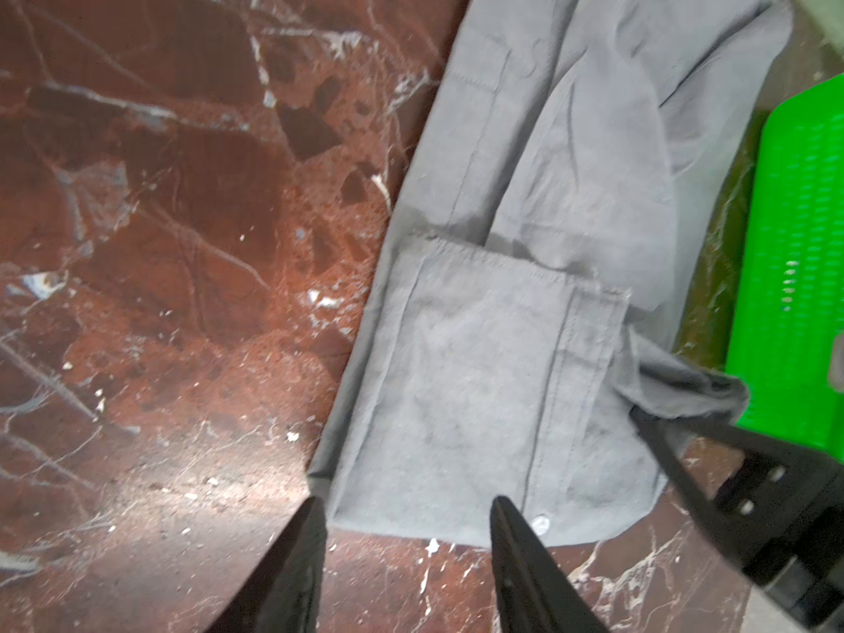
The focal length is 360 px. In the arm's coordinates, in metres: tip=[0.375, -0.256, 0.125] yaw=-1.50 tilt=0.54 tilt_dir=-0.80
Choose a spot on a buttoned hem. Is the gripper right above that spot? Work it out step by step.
Buttoned hem: at (535, 275)
Spot straight below the gripper: (319, 388)
Offset right in the picture: about 0.115 m
Offset up in the picture: about 0.058 m
Picture right, in the arm's axes = (cos(yaw), sin(yaw)) = (cos(-1.50), sin(-1.50)) = (0.071, -0.997)
Picture up, in the arm's axes = (-sin(yaw), cos(yaw)) = (0.997, 0.071)
Move = offset right * picture right + offset up * picture up = 0.115 * (0.071, -0.997) + 0.058 * (0.997, 0.071) = (0.066, -0.111) m
Goal = tip + move = (0.375, -0.256) + (0.066, -0.111) = (0.441, -0.367) m
Distance to move = sqrt(0.066^2 + (-0.111)^2) = 0.129 m
Lined up (within 0.02 m)? 0.129 >= 0.02, so no
